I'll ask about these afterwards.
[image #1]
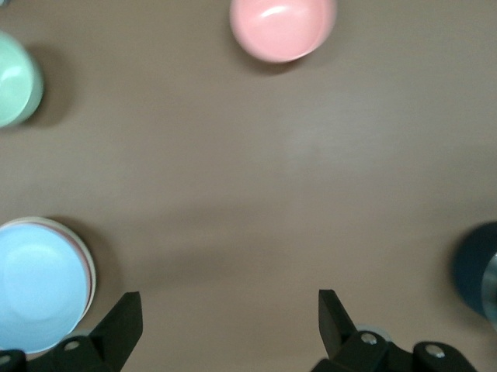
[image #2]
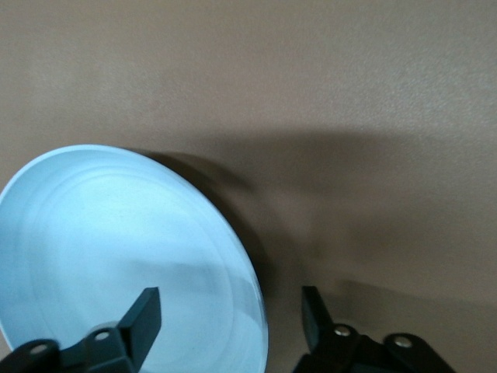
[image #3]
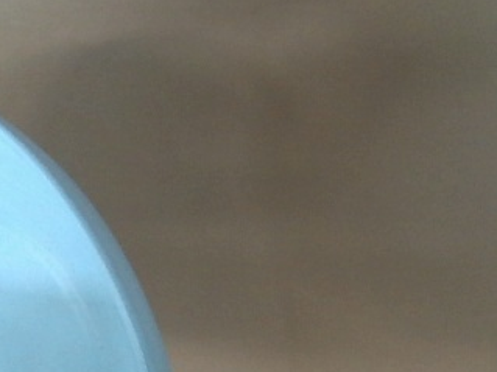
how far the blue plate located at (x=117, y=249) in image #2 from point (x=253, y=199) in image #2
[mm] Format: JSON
{"estimate_mm": 102}

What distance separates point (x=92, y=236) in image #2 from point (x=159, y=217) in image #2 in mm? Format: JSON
{"estimate_mm": 57}

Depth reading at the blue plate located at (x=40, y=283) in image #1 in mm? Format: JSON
{"estimate_mm": 471}

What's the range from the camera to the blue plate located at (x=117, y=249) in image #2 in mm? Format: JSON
{"estimate_mm": 200}

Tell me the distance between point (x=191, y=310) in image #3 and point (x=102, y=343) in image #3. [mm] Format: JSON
{"estimate_mm": 248}

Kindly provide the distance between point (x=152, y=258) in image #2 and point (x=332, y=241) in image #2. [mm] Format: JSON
{"estimate_mm": 113}

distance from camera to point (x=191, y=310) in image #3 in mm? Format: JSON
{"estimate_mm": 424}

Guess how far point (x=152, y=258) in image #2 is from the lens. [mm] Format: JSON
{"estimate_mm": 193}

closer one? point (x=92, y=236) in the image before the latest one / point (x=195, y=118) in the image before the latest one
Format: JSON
{"estimate": "point (x=195, y=118) in the image before the latest one"}

